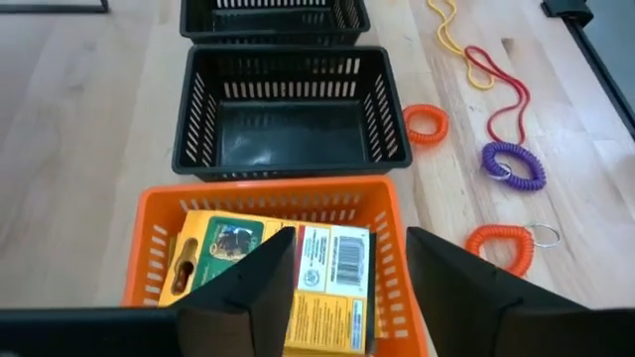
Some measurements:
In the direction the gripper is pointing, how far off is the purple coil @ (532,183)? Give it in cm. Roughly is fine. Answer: 15 centimeters.
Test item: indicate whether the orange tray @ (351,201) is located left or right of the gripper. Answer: Right.
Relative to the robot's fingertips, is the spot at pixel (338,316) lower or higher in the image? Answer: The spot at pixel (338,316) is lower in the image.
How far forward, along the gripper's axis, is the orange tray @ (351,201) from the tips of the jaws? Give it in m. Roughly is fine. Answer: 0.10 meters.
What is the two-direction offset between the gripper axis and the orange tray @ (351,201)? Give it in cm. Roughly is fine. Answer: 1 centimeter right / 3 centimeters down.
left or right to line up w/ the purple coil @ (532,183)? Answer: Right.
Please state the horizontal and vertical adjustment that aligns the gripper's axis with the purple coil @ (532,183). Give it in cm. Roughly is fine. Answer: 17 centimeters right / 4 centimeters down.
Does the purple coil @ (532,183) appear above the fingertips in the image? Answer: Yes.
